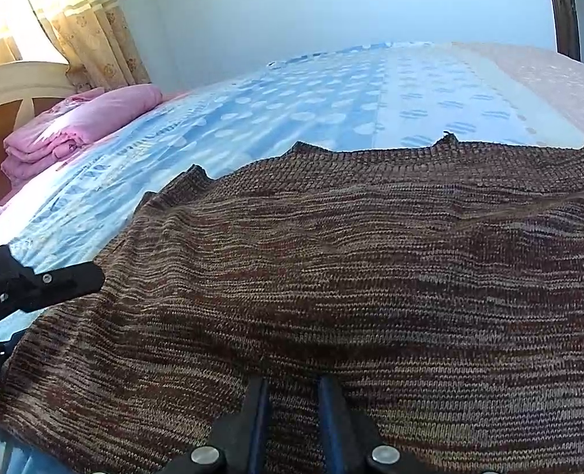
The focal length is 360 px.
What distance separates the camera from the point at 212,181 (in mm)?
304

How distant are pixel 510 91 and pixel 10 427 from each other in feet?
2.007

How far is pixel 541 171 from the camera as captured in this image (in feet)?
0.629

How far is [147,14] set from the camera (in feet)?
6.217

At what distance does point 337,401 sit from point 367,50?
48.79 inches

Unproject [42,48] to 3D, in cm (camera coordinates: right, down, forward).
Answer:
(-110.6, -92.3, 113.5)

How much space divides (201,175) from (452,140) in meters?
0.210

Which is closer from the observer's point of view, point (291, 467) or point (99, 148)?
point (291, 467)

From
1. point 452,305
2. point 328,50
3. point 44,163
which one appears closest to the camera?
point 452,305

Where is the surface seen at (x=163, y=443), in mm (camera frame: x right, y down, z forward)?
(-47, 73, 105)

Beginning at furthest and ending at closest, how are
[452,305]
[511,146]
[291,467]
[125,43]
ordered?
[125,43], [511,146], [452,305], [291,467]

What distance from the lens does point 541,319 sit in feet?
0.359

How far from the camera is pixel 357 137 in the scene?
1.061 ft

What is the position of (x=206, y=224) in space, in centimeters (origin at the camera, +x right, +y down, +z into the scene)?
(-5.7, -0.9, 23.5)

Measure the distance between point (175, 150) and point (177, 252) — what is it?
0.339 meters

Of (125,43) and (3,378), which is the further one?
(125,43)

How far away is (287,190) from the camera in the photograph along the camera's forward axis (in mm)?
240

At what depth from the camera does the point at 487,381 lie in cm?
9.8

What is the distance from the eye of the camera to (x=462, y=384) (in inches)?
3.94

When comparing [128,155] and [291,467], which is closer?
[291,467]

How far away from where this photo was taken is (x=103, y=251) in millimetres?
258

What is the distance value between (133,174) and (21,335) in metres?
0.330

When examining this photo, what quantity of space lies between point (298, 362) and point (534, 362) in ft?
0.287
